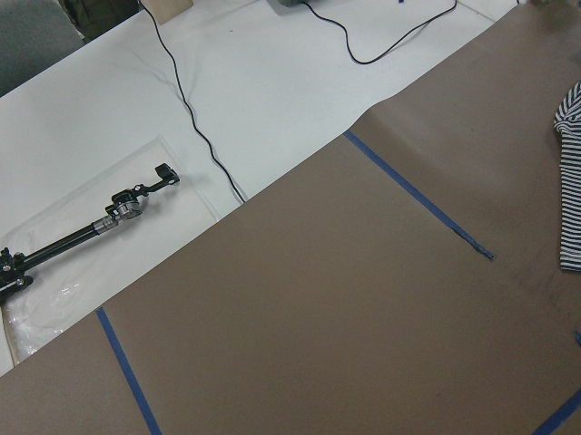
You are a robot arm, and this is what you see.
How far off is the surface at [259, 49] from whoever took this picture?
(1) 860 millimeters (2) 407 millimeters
1
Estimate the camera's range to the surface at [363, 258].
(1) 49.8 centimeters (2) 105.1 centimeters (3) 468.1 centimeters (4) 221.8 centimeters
1
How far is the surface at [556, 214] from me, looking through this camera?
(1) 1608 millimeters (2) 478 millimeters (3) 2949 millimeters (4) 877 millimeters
2
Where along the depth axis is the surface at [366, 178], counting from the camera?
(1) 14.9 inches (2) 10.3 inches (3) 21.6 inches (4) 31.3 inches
3
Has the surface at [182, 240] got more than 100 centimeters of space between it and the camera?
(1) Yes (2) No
2
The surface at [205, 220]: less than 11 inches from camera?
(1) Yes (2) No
2
